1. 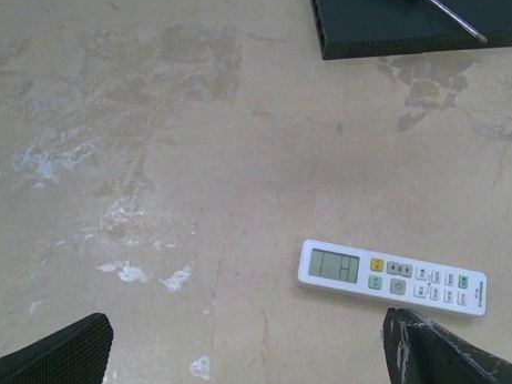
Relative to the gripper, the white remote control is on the right.
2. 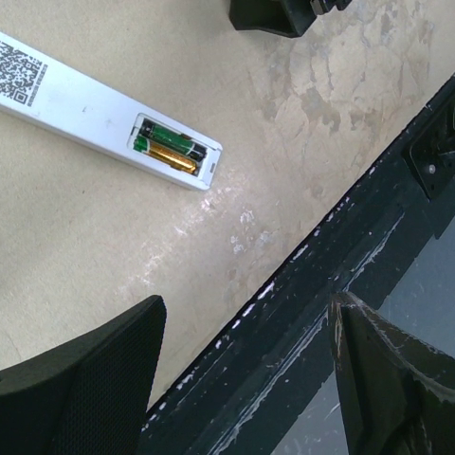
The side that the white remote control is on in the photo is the left.
